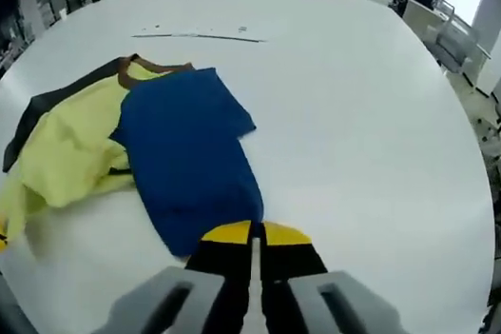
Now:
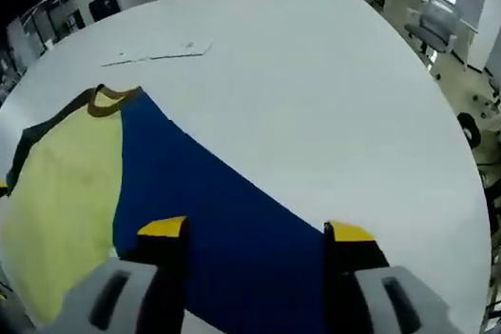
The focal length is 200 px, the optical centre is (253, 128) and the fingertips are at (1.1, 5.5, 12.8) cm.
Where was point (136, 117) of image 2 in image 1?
[181, 93]
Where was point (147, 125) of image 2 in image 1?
[193, 102]
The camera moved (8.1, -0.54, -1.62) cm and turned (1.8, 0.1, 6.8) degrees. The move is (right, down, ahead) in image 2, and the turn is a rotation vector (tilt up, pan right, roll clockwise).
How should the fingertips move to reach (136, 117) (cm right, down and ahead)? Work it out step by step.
Same point in image 1: (181, 93)
Lens distortion: too large to triangulate
Depth ≈ 23.4 cm
Right of the camera ≈ -15.5 cm
Down from the camera ≈ -1.5 cm
Offset = (right, down, depth) − fingertips = (-15.5, -1.5, 23.4) − (1.1, 5.5, 12.8) = (-16.6, -7.0, 10.6) cm
If I closed now, would that point be between the fingertips? no
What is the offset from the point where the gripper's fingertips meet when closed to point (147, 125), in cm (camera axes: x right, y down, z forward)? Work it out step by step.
Same point in image 1: (193, 102)
Lens distortion: too large to triangulate
Depth ≈ 22.3 cm
Right of the camera ≈ -13.0 cm
Down from the camera ≈ -0.4 cm
Offset = (right, down, depth) − fingertips = (-13.0, -0.4, 22.3) − (1.1, 5.5, 12.8) = (-14.1, -5.9, 9.5) cm
If I closed now, would that point be between the fingertips? no
